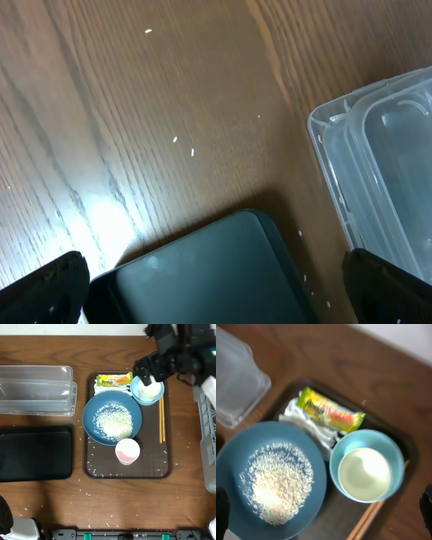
Input: Please report the distance between the fingertips and the black tray near <211, 265>. In inches, please. Roughly is fine. Digits only.
Output: 8
